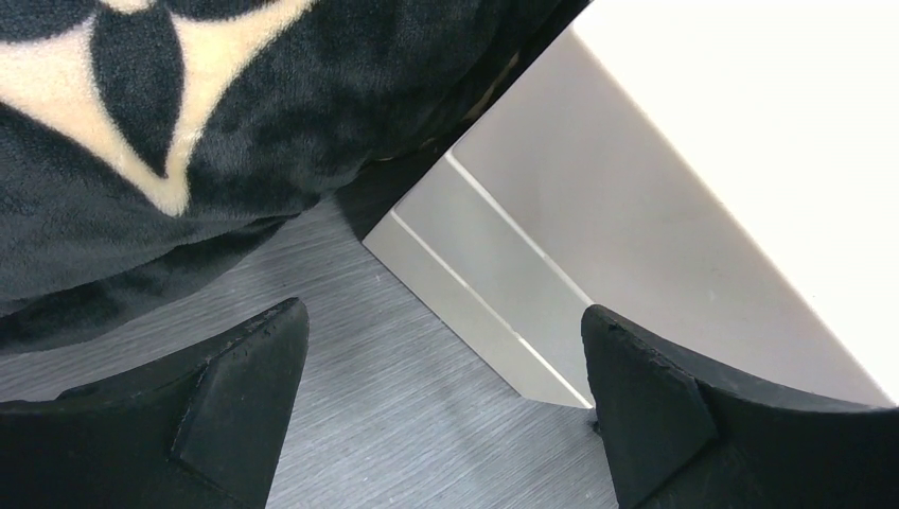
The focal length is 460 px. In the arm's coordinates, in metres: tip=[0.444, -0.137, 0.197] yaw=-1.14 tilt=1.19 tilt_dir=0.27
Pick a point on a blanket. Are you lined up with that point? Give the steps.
Blanket: pixel (197, 111)
Where the gripper would land, going straight down: (348, 352)
Offset right in the picture ≈ -0.083 m
Offset up in the picture ≈ 0.069 m
Picture right, in the arm's axes = (cos(yaw), sin(yaw)) = (cos(-1.14), sin(-1.14)) = (0.418, -0.909)
Picture up, in the arm's axes = (-sin(yaw), cos(yaw)) = (0.909, 0.418)
Move = offset right × picture right + offset up × picture up = -0.083 × (0.418, -0.909) + 0.069 × (0.909, 0.418) = (0.028, 0.104) m
New position = tip + move = (0.444, -0.137) + (0.028, 0.104) = (0.472, -0.033) m
Distance to move = √(0.028² + 0.104²) = 0.108 m
Lined up (within 0.02 m)? 0.108 ≥ 0.02, so no
